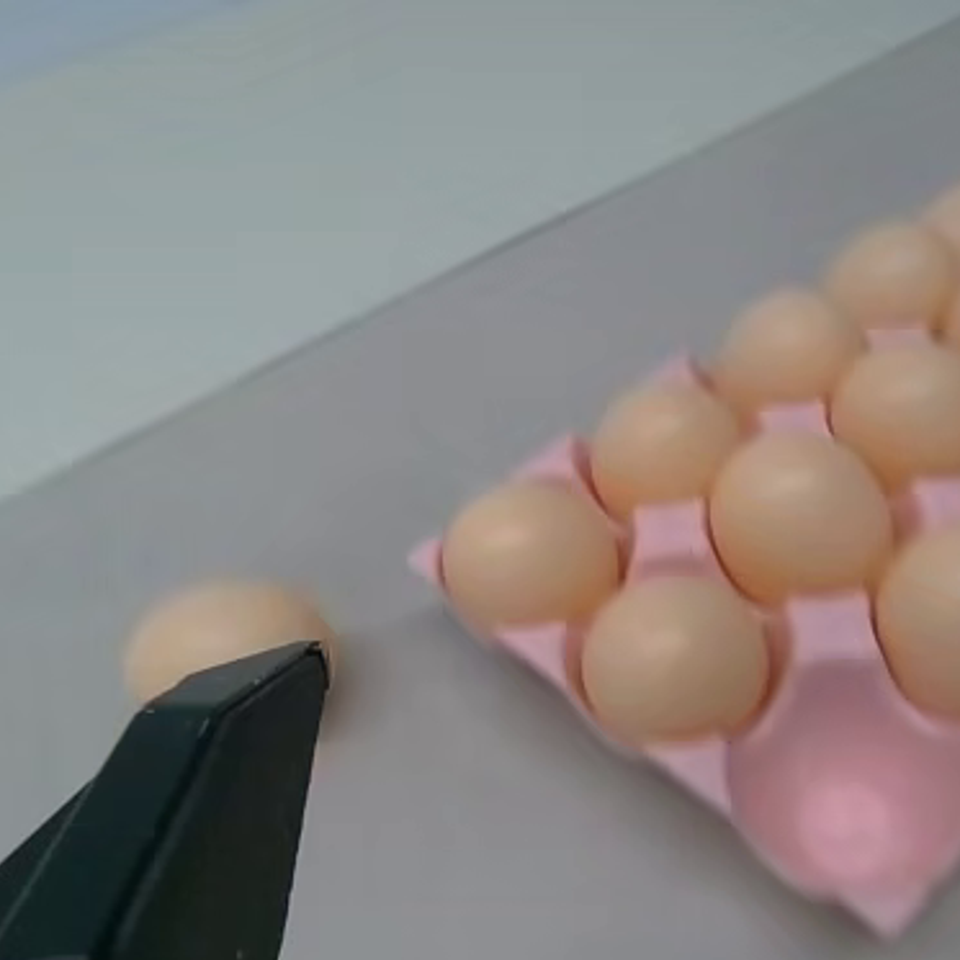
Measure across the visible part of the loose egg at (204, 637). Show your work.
Actual size: about 4.4 cm
Edge pixels: (125, 645), (330, 625)
Size in pixels = sqrt((330 - 125)^2 + (645 - 625)^2) = 206 px
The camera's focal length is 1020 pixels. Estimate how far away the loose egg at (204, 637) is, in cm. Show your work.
Depth = focal length * actual size / size in pixels = 1020 * 4.4 / 206 = 21.8 cm
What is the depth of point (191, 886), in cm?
6.9
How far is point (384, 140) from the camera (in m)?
0.47
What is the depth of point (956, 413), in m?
0.23
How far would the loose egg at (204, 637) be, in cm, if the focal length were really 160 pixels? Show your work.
Depth = focal length * actual size / size in pixels = 160 * 4.4 / 206 = 3.4 cm
